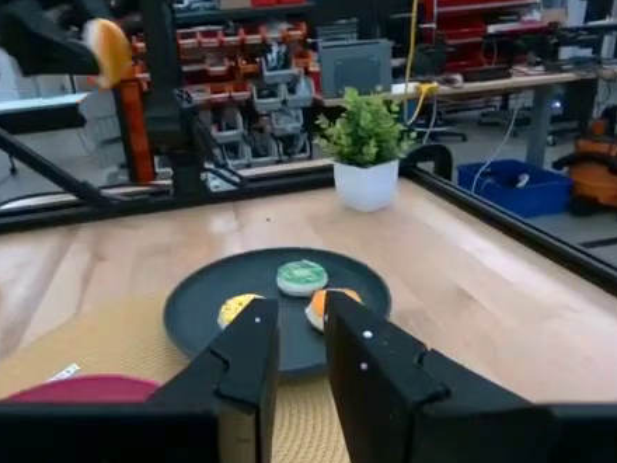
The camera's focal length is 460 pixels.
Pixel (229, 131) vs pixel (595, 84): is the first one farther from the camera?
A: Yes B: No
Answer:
B: No
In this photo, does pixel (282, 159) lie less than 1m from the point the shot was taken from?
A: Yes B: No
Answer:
B: No
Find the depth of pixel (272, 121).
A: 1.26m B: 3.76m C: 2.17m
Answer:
C: 2.17m
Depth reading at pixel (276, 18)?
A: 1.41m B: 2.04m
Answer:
B: 2.04m
